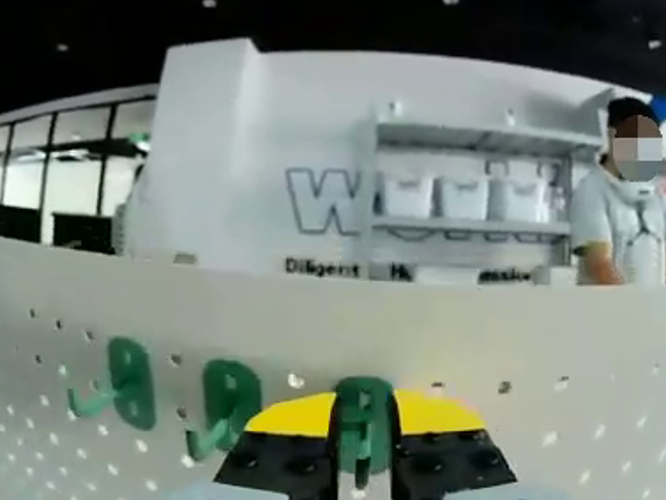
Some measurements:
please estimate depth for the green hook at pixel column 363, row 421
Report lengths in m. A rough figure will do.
0.13

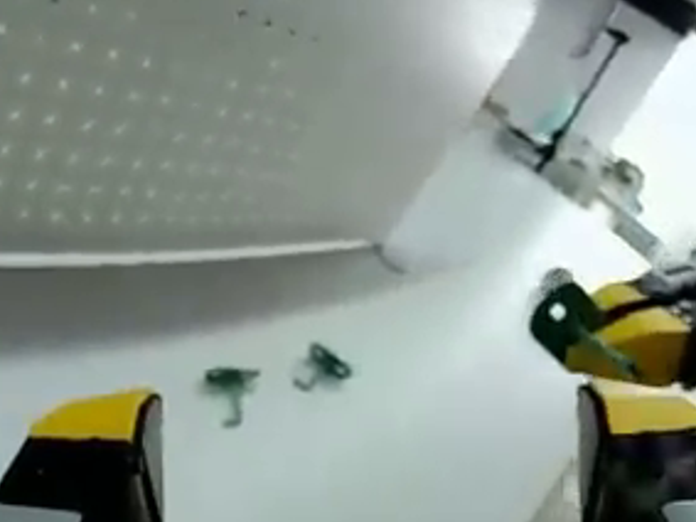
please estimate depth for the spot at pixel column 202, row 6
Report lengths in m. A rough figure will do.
0.29

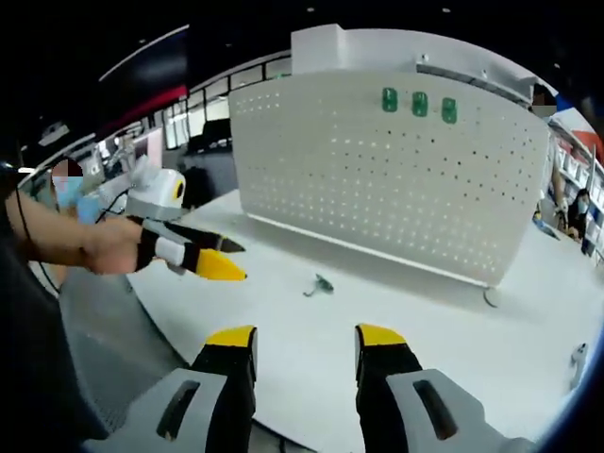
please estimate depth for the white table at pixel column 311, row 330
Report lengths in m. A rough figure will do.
0.27

